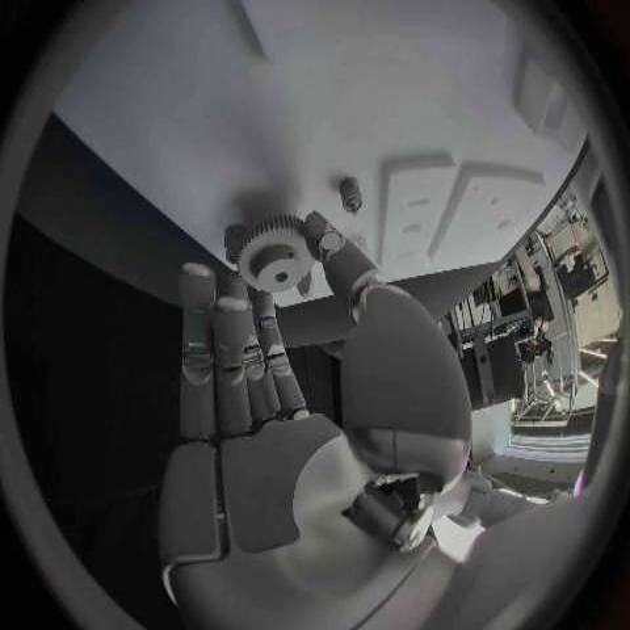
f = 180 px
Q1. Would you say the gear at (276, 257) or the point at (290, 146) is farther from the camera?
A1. the gear at (276, 257)

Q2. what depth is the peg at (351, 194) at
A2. 9.9cm

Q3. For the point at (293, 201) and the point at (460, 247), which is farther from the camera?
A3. the point at (460, 247)

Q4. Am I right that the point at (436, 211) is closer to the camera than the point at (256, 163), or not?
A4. no

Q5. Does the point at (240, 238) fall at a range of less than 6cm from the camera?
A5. no

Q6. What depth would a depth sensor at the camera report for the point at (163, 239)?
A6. 12.5cm

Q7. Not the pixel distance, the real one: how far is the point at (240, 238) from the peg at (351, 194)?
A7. 8.5cm

